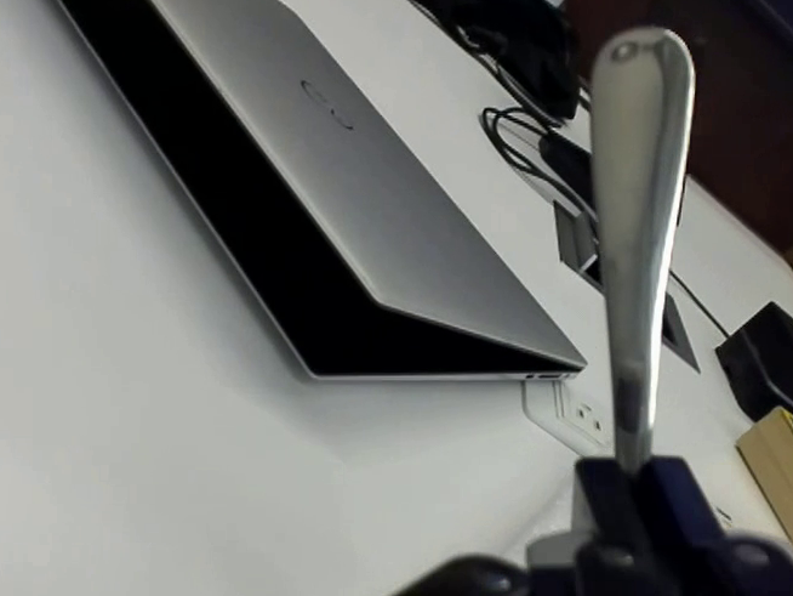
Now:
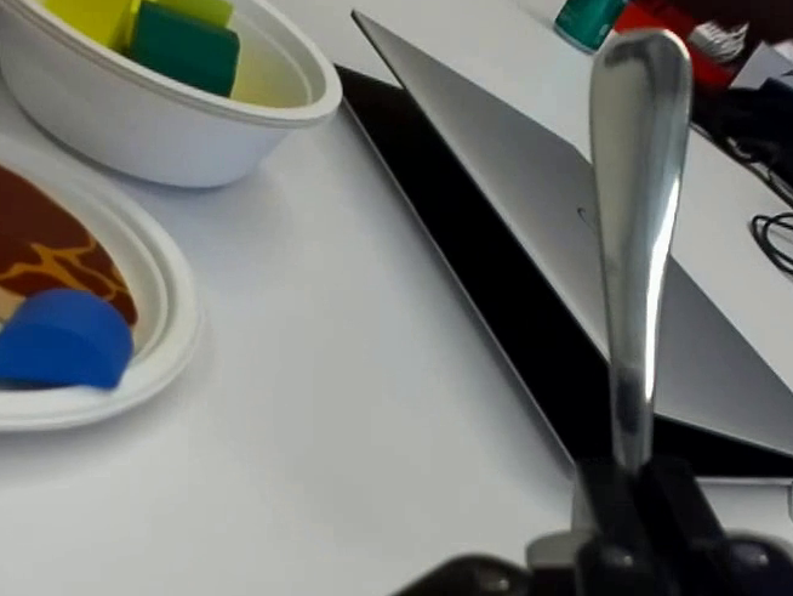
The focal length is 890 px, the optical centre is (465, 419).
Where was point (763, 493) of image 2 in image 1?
[500, 388]
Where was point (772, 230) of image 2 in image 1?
[502, 123]
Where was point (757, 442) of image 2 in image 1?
[498, 338]
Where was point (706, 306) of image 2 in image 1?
[448, 202]
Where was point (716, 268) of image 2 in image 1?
[448, 159]
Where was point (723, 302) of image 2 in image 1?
[456, 194]
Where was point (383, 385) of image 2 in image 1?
[70, 273]
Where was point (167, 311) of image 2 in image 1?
out of view
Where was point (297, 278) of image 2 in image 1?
out of view
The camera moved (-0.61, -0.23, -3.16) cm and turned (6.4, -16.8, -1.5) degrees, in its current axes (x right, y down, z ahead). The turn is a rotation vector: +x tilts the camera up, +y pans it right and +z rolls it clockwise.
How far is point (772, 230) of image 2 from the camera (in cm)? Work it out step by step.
In image 1: (502, 123)
Lens distortion: small
Without the rotation = (502, 123) rotated by (-6.4, 16.8, 1.5) degrees = (776, 221)
Shift in y = 221 − 230 = -9 px, too small to triangulate
Depth by eye ≈ 97.0 cm
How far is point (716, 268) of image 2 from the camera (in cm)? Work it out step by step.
In image 1: (448, 159)
Lens distortion: small
Without the rotation = (448, 159) rotated by (-6.4, 16.8, 1.5) degrees = (718, 260)
Shift in y = 260 − 268 = -8 px, too small to triangulate
Depth by eye ≈ 75.5 cm
